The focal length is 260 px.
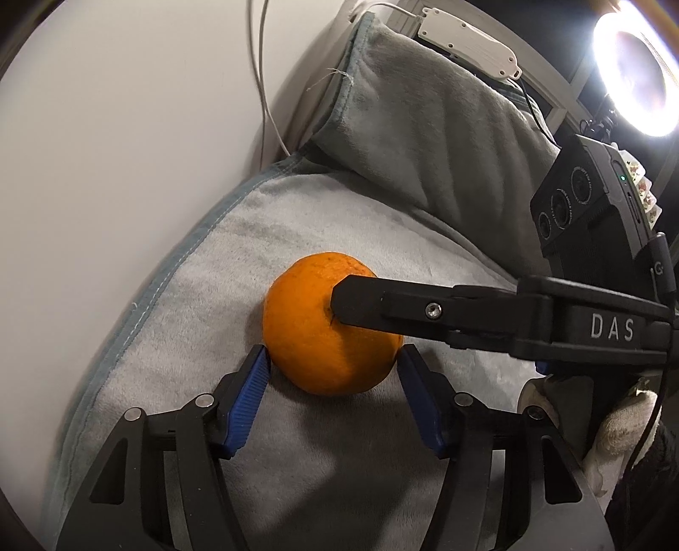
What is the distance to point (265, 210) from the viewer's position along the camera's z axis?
0.652 feet

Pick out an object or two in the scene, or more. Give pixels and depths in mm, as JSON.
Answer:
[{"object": "grey plush blanket", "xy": [382, 237], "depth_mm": 240}]

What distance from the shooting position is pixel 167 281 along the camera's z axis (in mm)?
131

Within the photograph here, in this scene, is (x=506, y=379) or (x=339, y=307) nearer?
(x=339, y=307)

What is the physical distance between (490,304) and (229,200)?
0.193 m

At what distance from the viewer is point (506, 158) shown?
0.724ft

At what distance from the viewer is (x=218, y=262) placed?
153 millimetres

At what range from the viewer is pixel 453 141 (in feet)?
0.766

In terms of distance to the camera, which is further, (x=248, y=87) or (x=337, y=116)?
(x=337, y=116)

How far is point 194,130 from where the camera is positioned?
109 millimetres

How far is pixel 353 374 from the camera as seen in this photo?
0.338 feet

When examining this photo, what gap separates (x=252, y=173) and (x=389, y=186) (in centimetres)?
14.7

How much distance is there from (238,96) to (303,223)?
114 millimetres

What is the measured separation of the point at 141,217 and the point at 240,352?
0.283 ft

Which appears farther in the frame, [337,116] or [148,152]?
[337,116]

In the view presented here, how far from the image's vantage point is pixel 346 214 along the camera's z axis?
0.241 m

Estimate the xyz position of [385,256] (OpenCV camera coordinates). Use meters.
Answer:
(0.044, -0.022, 0.224)

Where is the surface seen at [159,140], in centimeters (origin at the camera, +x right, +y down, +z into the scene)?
(-8.0, -6.5, 8.6)
